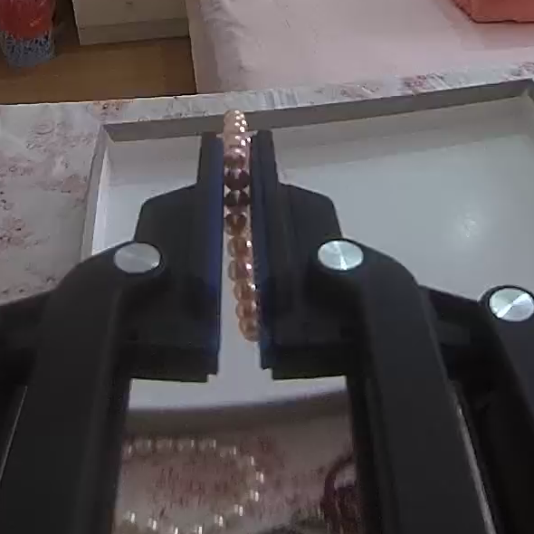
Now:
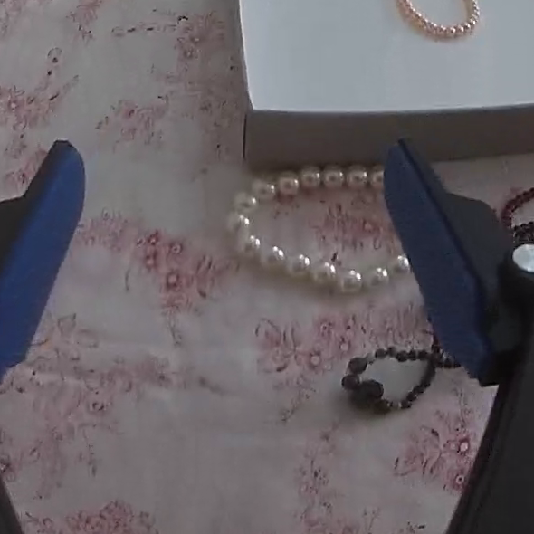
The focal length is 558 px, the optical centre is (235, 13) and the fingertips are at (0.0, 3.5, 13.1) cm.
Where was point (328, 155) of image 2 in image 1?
[154, 430]
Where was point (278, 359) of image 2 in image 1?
out of view
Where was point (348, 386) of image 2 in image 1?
out of view
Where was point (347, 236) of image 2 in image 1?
[175, 495]
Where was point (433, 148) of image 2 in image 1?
[268, 418]
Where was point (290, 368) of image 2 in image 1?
out of view
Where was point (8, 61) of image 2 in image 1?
out of view
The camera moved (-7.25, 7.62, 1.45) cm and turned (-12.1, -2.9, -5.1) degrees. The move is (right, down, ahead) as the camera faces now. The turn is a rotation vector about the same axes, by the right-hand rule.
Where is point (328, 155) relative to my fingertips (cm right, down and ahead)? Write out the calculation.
In image 1: (154, 430)
Lens distortion: too large to triangulate
Estimated depth ≈ 20.7 cm
Right of the camera = (x - centre x) × depth / focal length = (328 - 235) × 20.7 / 558 = 3.4 cm
Down from the camera = (y - centre y) × depth / focal length = (155 - 13) × 20.7 / 558 = 5.3 cm
Offset = (right, down, depth) - fingertips = (3.4, 5.3, 20.7) - (0.0, 3.5, 13.1) = (3.4, 1.8, 7.6) cm
Is that point where the fingertips would close? no
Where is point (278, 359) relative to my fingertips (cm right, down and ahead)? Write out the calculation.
In image 1: out of view, so can't triangulate
Estimated depth ≈ 15.2 cm
Right of the camera ≈ 1.4 cm
Down from the camera ≈ 11.0 cm
Offset = (right, down, depth) - fingertips = (1.4, 11.0, 15.2) - (0.0, 3.5, 13.1) = (1.4, 7.5, 2.1) cm
Is that point where the fingertips would close? no
